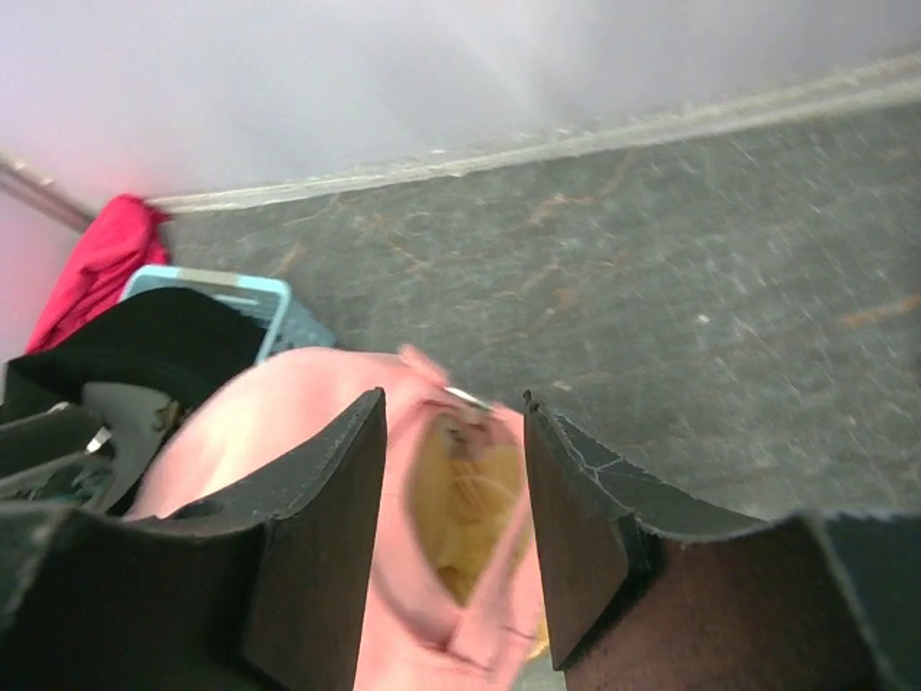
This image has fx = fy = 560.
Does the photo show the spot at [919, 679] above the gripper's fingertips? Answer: No.
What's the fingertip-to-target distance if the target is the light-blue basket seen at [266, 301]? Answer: 0.376m.
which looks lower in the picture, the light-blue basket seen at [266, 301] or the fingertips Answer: The fingertips.
